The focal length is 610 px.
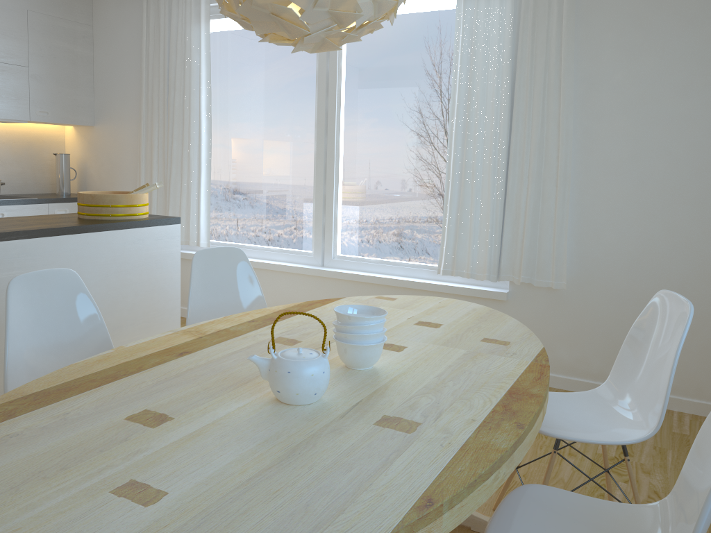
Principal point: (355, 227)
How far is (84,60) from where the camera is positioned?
206 inches

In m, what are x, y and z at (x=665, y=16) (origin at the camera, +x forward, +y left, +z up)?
(3.24, -1.64, 1.12)

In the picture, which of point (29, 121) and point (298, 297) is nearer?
point (298, 297)

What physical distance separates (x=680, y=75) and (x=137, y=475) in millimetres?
3243

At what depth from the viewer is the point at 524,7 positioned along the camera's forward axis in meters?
3.51

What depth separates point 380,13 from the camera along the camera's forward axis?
158 cm

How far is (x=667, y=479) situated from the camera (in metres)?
2.60

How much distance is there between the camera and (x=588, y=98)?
3453mm

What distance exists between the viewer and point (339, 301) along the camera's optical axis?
2.52m

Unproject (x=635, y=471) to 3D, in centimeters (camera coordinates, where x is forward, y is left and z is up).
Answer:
(266, -121, -106)

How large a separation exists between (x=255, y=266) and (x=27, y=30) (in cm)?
257

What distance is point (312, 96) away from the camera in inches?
174

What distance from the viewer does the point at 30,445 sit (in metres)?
1.19

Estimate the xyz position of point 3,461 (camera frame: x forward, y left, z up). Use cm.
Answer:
(113, 65, -43)

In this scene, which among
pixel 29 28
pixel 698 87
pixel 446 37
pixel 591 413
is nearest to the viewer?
pixel 591 413

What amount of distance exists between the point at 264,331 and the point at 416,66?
252cm

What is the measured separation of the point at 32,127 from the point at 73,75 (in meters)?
0.60

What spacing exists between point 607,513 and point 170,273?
2696 mm

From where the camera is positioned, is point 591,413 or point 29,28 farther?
point 29,28

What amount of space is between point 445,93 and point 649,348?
228 cm

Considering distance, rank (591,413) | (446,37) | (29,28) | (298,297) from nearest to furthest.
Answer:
(591,413) < (446,37) < (298,297) < (29,28)

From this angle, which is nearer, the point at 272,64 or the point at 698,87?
the point at 698,87

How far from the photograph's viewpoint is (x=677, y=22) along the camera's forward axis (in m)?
3.22
